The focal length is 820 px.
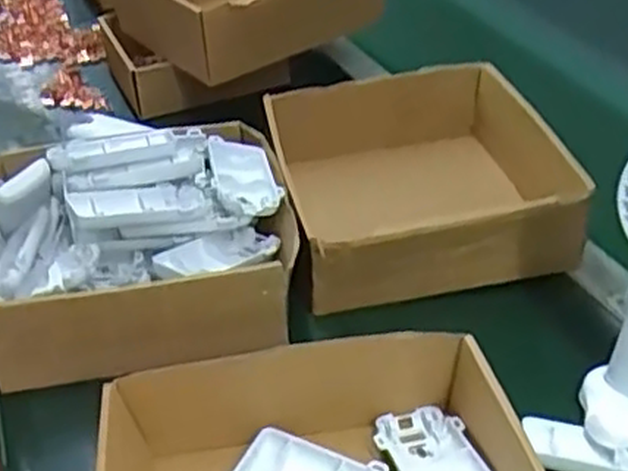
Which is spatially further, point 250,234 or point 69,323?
point 250,234

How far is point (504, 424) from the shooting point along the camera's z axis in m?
0.46

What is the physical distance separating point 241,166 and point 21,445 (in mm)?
257

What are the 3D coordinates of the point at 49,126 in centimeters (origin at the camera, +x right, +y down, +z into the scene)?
(-25.7, -10.6, 78.6)

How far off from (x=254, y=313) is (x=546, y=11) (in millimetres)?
897

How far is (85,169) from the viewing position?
58.3cm

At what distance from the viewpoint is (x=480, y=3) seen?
48.23 inches

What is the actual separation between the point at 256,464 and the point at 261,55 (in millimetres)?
393

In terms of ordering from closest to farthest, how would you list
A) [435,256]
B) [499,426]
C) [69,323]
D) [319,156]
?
[499,426] → [69,323] → [435,256] → [319,156]

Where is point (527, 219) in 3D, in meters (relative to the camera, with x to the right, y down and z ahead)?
(0.143, -0.011, 0.561)

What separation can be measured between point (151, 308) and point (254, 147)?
0.590 ft

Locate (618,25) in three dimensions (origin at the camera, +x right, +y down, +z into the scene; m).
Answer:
(0.458, -0.316, 1.282)

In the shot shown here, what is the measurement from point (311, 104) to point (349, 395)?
294 millimetres

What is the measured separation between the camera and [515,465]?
432 mm

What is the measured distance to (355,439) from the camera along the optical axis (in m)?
0.50

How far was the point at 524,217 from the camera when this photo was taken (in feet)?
1.83

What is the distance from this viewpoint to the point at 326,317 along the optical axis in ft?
1.91

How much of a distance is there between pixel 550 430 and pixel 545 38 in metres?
0.92

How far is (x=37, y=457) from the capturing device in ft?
1.60

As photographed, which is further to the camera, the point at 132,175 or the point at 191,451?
the point at 132,175

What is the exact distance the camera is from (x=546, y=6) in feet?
4.06

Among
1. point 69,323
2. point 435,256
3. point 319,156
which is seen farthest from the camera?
point 319,156

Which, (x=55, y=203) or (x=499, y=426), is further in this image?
(x=55, y=203)
